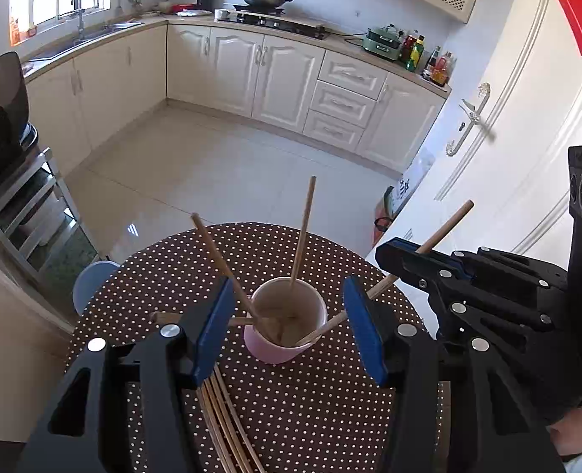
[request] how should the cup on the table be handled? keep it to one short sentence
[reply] hold it gently around the sides and keep it upright so the sticks inside don't tip it or fall out.
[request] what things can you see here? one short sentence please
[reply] there's a pinkish cup holding several sticks, more sticks lying on a dotted dark tablecloth, black gripper parts, white cabinets, a stove, bottles and a door with a handle.
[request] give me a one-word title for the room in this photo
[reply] kitchen
[request] Between the stove near x=280, y=23 and the pink ceramic cup near x=287, y=329, what's the distance, in cm? Answer in a sentence.
[reply] It comes to 178.1 centimeters.
